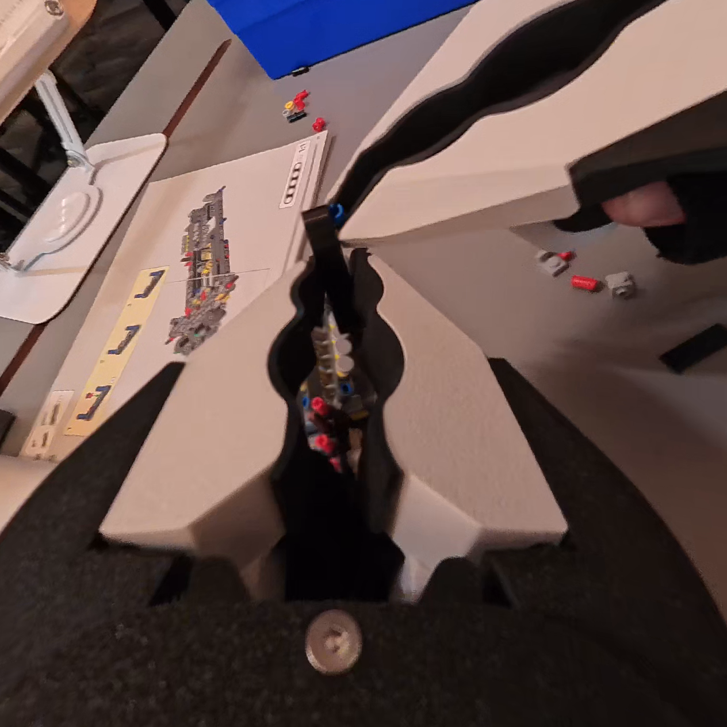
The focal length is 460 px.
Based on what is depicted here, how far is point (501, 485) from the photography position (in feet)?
0.24

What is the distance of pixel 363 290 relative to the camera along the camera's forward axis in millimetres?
125

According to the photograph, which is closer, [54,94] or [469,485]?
[469,485]

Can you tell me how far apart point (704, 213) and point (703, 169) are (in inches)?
0.75

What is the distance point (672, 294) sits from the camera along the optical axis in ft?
0.63

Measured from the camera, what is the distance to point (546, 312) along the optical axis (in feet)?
0.69

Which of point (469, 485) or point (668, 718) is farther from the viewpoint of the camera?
point (469, 485)

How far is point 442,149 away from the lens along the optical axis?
10.4 cm

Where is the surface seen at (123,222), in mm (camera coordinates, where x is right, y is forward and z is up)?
(-223, 406, 132)

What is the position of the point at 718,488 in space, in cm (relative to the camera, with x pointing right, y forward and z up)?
(11.5, 16.2, -3.9)

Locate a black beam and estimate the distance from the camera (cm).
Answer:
[327, 245], 12.9 cm

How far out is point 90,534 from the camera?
65mm

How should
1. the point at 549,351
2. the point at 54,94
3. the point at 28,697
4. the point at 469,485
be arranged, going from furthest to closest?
the point at 54,94 → the point at 549,351 → the point at 469,485 → the point at 28,697

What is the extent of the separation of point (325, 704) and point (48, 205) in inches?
23.40

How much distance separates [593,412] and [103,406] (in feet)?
0.93

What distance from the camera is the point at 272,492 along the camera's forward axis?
72 millimetres

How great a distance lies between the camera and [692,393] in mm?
175

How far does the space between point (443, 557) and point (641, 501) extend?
31 millimetres
